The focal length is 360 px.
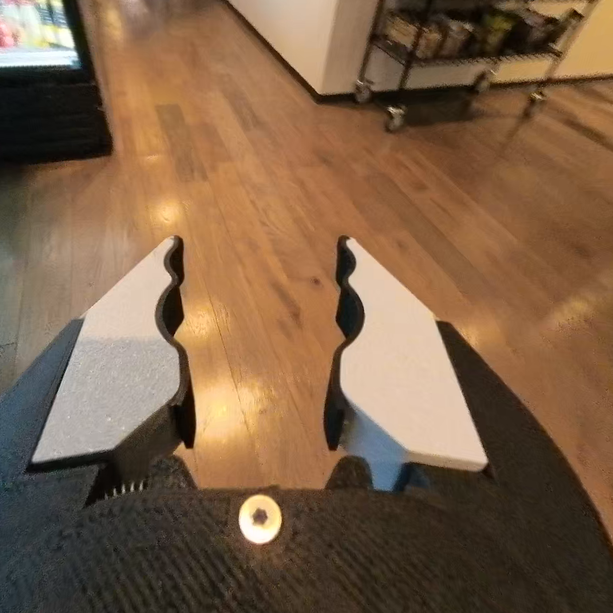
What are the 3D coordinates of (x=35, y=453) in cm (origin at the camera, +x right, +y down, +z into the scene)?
(-4.7, 2.5, 5.8)

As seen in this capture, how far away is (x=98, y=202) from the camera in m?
1.535

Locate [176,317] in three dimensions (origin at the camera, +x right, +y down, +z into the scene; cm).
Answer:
(-4.0, 0.2, 10.4)

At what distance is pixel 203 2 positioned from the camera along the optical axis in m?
3.642

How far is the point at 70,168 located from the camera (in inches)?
64.49

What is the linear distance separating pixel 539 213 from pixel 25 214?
8.353ft

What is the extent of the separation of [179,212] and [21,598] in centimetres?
172.7

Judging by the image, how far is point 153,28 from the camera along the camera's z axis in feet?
9.741

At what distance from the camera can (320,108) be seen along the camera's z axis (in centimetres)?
243.6

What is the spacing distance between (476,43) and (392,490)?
2.740 meters

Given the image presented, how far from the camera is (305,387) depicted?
1.217m

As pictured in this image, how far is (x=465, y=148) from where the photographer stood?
236.6cm

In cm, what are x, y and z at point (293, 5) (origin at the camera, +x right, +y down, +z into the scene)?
(-10.8, -224.2, 243.5)

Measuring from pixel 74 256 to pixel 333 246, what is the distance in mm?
1107

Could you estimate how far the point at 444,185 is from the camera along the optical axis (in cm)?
206.2

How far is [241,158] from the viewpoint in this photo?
1928 millimetres
